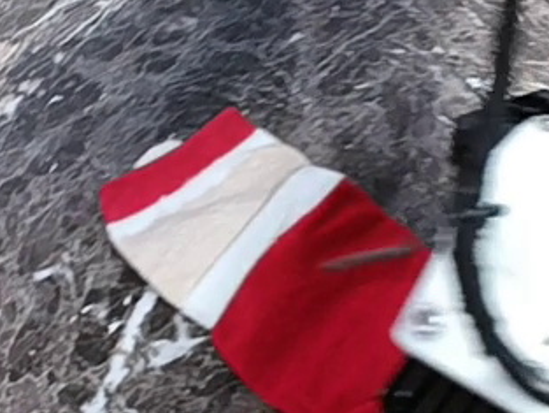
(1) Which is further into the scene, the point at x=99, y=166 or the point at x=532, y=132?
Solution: The point at x=99, y=166
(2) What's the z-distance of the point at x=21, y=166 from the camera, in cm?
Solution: About 23.2 centimetres
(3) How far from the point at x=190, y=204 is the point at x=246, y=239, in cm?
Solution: About 2.6 centimetres
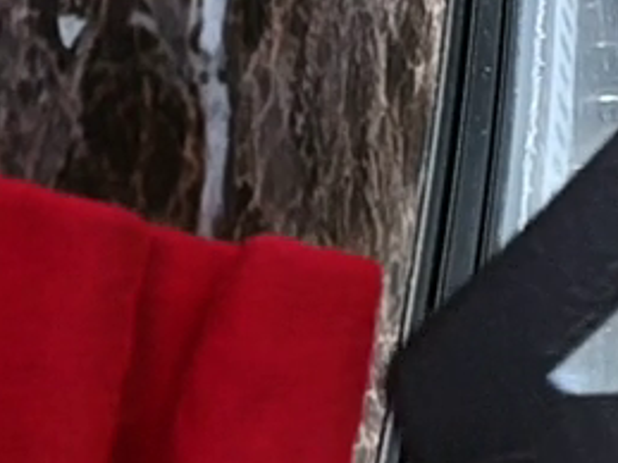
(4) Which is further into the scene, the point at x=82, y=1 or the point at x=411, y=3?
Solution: The point at x=411, y=3
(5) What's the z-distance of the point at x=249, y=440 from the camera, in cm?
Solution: About 8.0 centimetres
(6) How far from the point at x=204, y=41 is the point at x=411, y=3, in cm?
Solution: About 7.1 centimetres
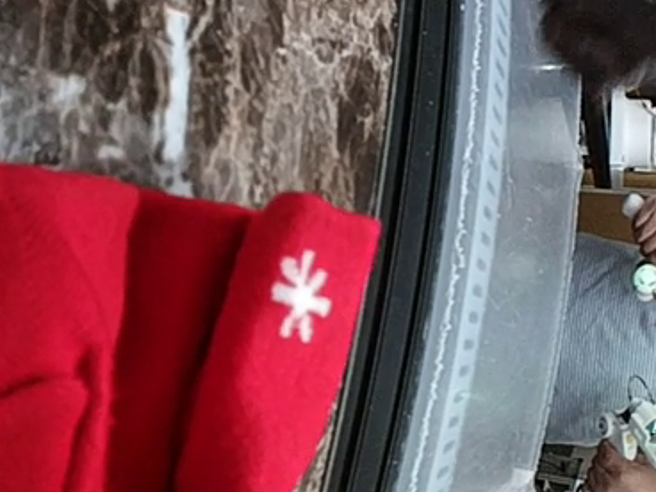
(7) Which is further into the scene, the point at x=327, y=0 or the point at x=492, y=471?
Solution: The point at x=492, y=471
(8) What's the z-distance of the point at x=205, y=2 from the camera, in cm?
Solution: About 9.4 centimetres
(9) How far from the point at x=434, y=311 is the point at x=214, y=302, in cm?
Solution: About 13.9 centimetres
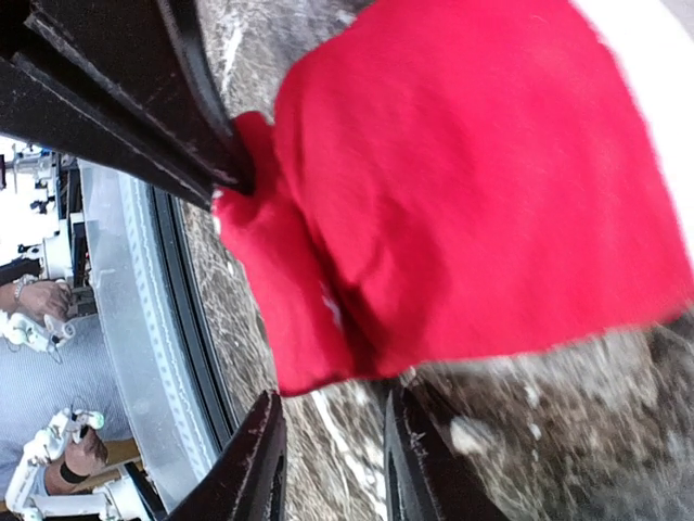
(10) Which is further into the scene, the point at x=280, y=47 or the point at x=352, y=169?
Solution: The point at x=280, y=47
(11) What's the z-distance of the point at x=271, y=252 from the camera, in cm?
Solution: About 8.5 centimetres
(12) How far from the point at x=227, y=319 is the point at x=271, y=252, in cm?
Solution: About 8.8 centimetres
